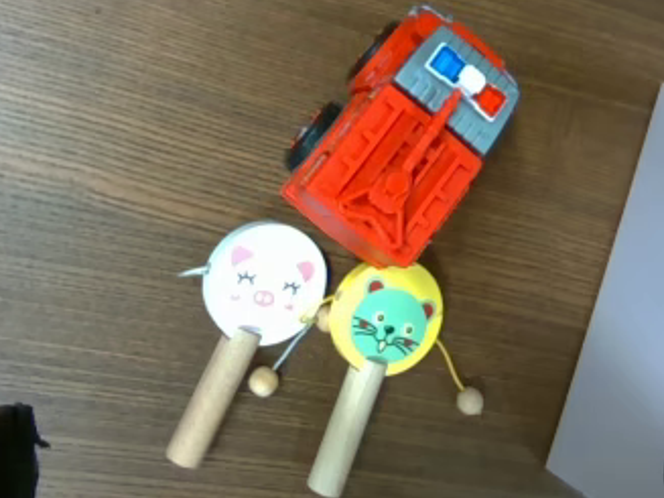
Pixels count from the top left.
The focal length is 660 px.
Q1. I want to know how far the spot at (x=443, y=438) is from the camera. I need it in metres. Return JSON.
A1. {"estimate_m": 0.295}

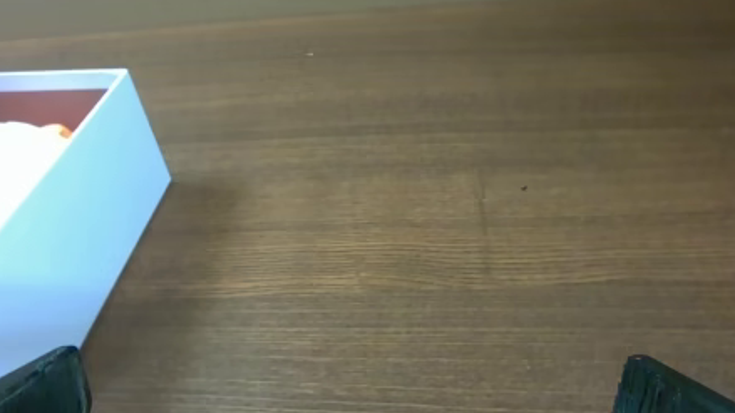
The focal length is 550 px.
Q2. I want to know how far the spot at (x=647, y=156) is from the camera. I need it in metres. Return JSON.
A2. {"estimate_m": 0.372}

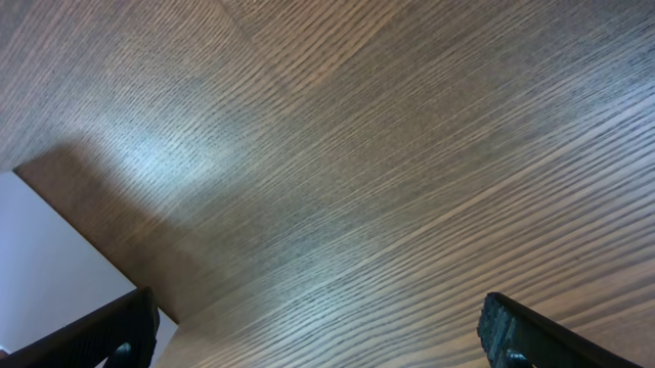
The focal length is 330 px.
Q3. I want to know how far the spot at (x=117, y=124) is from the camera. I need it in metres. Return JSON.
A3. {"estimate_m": 0.232}

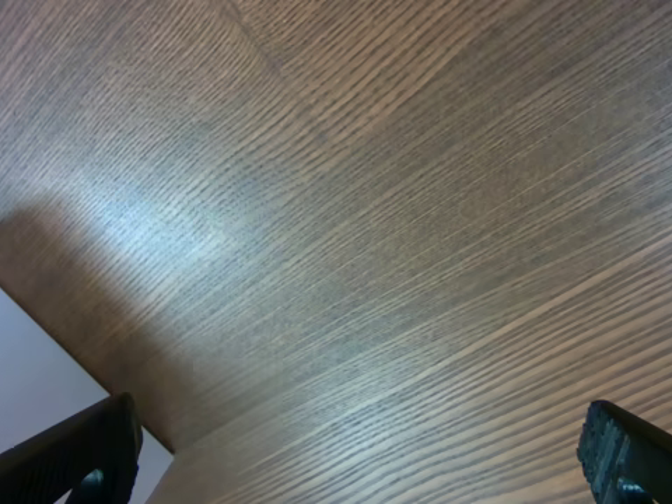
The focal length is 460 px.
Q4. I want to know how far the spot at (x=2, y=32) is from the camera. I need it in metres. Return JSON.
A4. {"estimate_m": 0.224}

